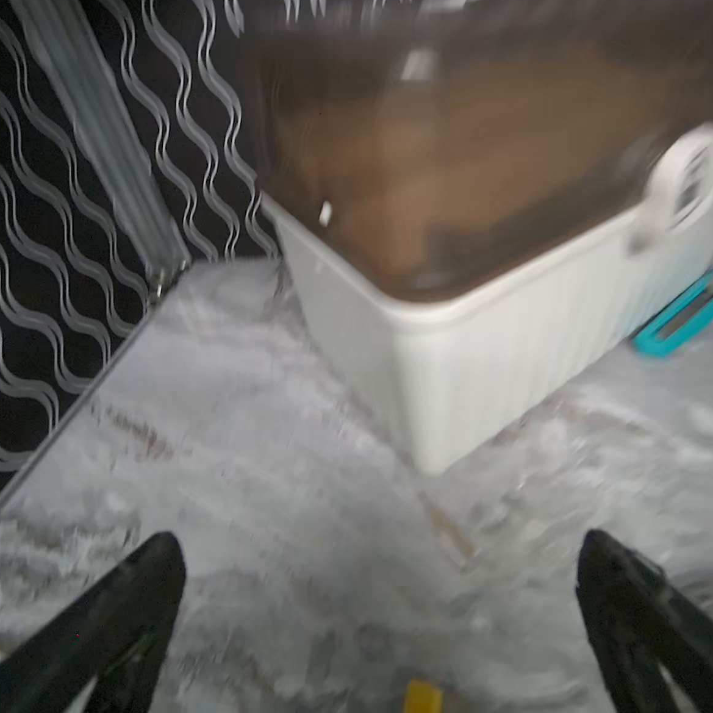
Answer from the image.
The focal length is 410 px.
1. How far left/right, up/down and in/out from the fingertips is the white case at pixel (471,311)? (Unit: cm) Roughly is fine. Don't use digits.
right by four centimetres; up by two centimetres; forward by nine centimetres
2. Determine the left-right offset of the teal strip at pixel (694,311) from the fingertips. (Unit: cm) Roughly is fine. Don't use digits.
right by twenty-five centimetres
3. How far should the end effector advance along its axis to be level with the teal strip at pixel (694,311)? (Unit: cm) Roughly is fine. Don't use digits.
twenty-three centimetres
